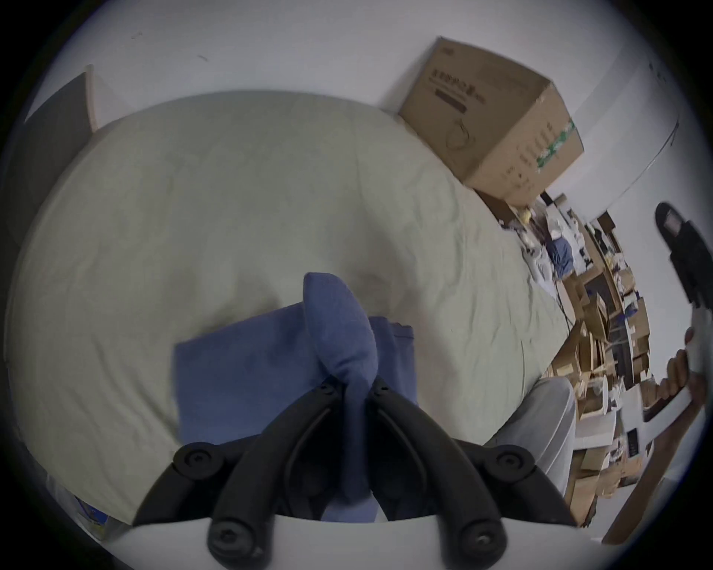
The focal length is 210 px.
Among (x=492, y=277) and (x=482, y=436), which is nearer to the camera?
(x=482, y=436)

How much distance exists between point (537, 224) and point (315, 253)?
1.06 metres

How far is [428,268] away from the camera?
32.9 centimetres

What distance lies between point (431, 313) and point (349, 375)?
0.22 metres

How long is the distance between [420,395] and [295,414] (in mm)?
209

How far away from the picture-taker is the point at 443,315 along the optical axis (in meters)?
0.30

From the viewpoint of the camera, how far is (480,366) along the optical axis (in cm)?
28.4

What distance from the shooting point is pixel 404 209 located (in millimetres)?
381

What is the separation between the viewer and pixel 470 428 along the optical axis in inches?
9.21

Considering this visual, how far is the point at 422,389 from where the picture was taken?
0.24 meters

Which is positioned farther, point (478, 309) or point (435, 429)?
point (478, 309)

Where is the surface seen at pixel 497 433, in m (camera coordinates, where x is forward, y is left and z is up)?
(0.256, -0.248, -0.261)

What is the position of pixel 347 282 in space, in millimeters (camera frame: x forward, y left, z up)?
(266, 12, 5)

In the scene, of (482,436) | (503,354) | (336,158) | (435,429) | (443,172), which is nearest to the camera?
(435,429)

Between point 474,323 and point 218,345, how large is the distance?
35.7 centimetres

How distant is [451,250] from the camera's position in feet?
1.24

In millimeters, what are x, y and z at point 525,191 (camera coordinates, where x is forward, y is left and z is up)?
(658, -725, 409)

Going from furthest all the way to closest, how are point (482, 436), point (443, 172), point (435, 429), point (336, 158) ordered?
point (443, 172), point (336, 158), point (482, 436), point (435, 429)

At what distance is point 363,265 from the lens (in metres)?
0.29

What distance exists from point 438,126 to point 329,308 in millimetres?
871

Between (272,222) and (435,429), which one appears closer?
(435,429)

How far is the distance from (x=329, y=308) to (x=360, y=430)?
6.5cm

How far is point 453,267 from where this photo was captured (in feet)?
1.16
